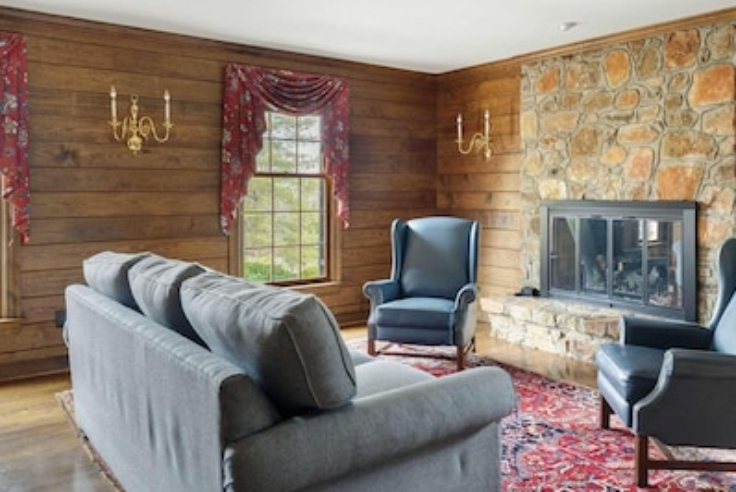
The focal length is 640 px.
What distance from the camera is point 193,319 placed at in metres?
2.05

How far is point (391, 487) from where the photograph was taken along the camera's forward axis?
1923 mm

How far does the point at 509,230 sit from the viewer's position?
5.56 meters

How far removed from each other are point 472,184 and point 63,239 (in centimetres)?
338

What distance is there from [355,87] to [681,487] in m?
4.06

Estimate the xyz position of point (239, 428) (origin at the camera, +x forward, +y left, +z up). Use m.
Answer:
(1.66, 0.32, -0.45)

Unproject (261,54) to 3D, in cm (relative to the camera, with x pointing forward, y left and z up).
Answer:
(509, 85, 154)

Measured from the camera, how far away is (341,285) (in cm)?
566

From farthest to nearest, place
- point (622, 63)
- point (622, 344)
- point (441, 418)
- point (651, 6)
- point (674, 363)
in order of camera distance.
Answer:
1. point (622, 63)
2. point (651, 6)
3. point (622, 344)
4. point (674, 363)
5. point (441, 418)

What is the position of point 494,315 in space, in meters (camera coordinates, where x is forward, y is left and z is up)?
(5.13, -1.02, -0.55)

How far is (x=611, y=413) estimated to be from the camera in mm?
3323

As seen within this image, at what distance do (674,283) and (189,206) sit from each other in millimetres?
3521

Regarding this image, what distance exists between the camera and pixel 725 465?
2641 mm

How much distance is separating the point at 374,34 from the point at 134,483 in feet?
11.0

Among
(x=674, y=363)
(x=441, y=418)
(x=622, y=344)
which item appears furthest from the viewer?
(x=622, y=344)

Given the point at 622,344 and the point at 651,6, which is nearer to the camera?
the point at 622,344

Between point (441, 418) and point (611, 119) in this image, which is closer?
point (441, 418)

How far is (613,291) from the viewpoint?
15.3ft

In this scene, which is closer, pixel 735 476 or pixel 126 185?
pixel 735 476

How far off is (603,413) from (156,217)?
10.8 feet

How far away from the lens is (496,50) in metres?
5.09

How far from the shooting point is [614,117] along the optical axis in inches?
181

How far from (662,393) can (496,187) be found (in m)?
3.29
